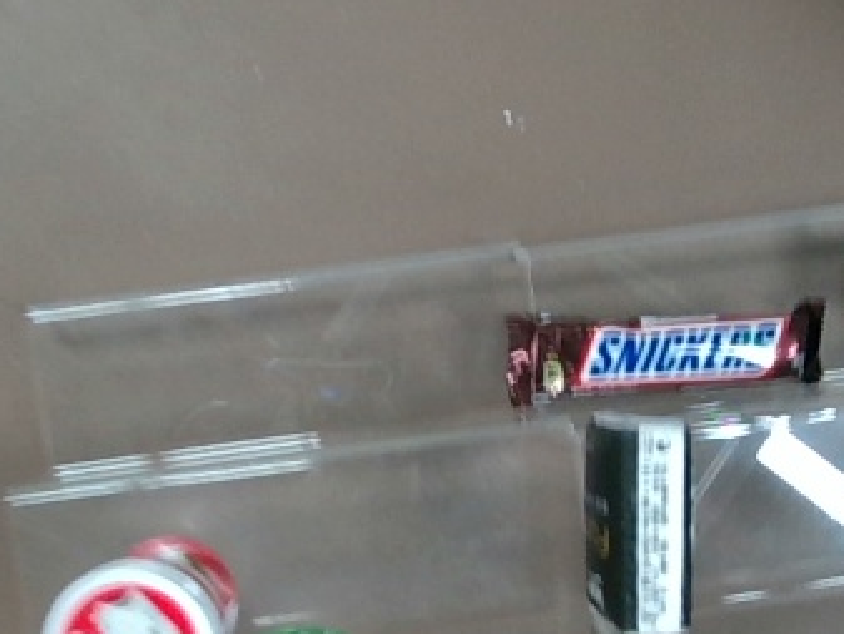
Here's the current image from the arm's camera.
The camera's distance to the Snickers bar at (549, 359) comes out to 432 millimeters.
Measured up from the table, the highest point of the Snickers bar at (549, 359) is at 50 millimeters.
